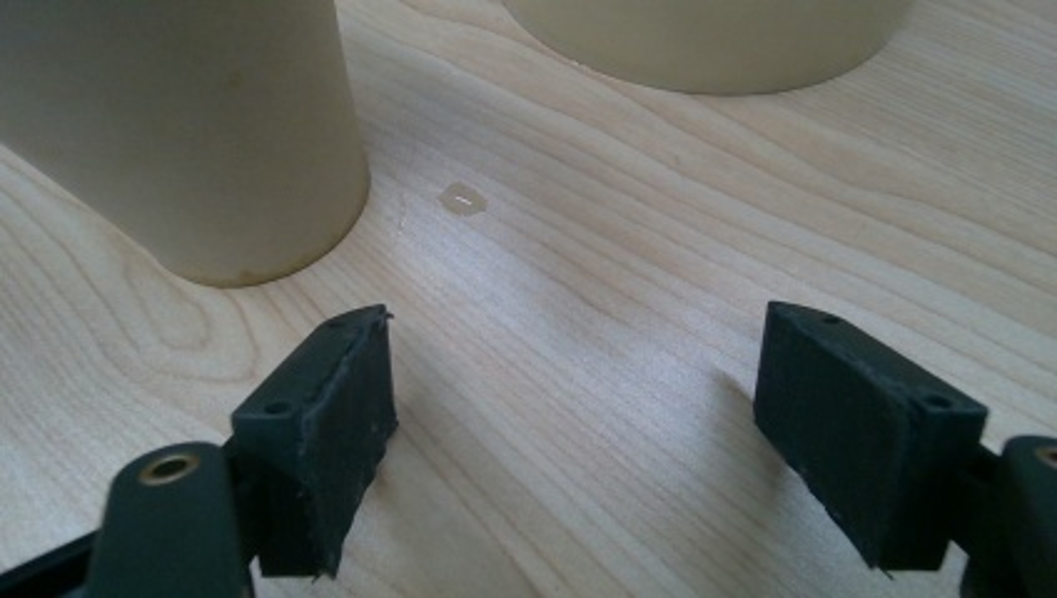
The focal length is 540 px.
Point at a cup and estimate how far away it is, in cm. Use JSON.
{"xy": [699, 46], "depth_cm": 13.8}
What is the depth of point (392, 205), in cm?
13.0
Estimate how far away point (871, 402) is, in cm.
6.5
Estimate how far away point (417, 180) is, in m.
0.134
